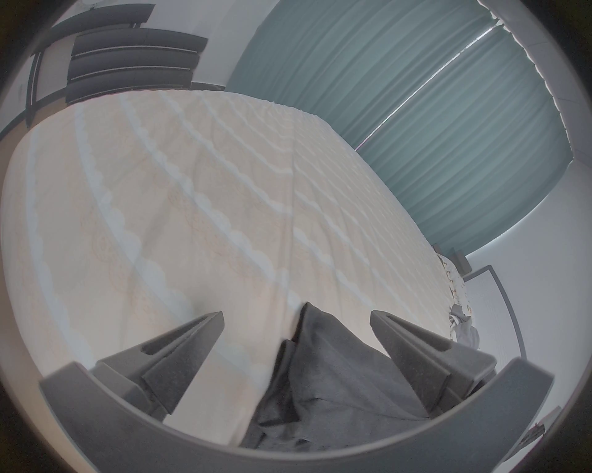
Which of the point at (302, 363) and the point at (381, 171) is the camera farther from?
Answer:
point at (381, 171)
Who is nearer to the camera, the point at (180, 142) or the point at (181, 273)?
Answer:
point at (181, 273)
From the camera's point of view, which is nearer: the point at (182, 191) or the point at (244, 124)?
Answer:
point at (182, 191)
Please tell me the depth of the point at (196, 108) as seen from the camera. Give it in metres. Digits only.
Answer:
0.215
